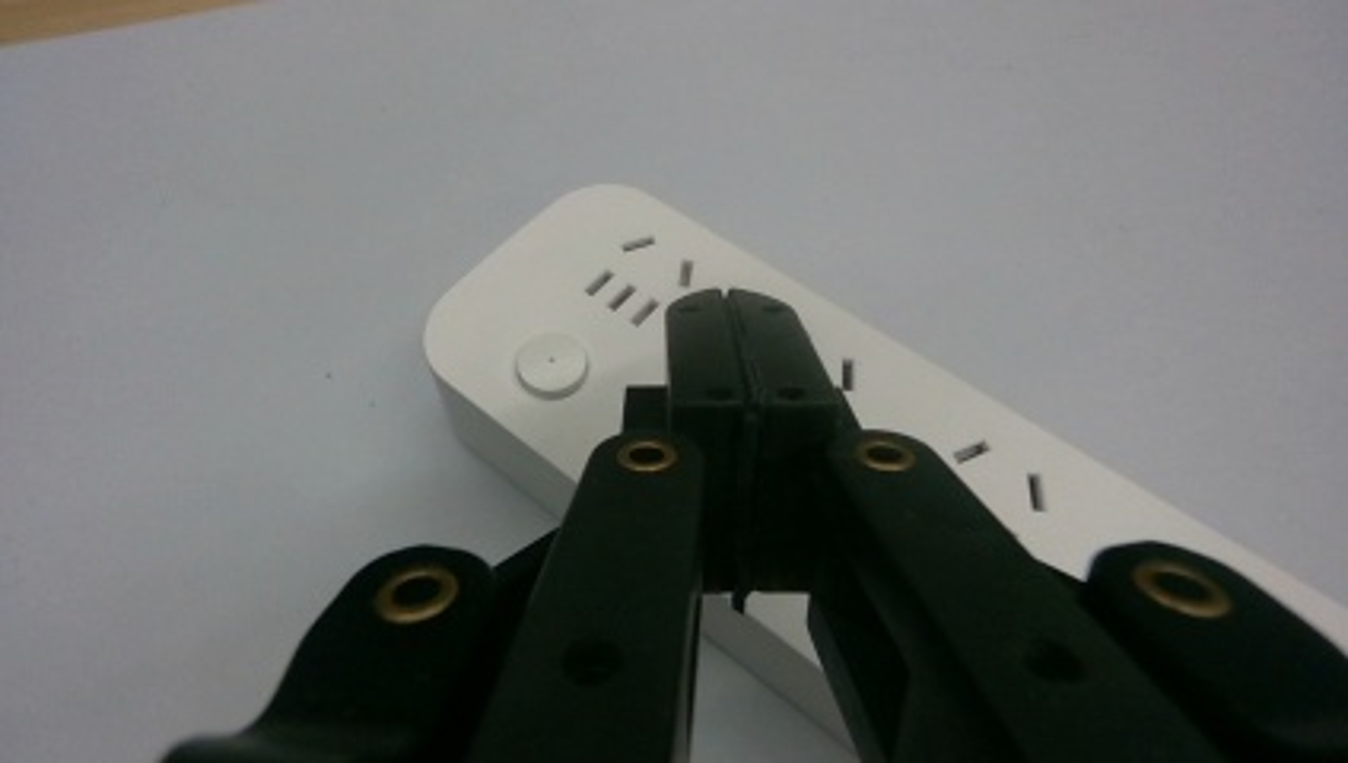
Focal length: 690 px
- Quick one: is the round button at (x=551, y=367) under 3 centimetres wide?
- Yes
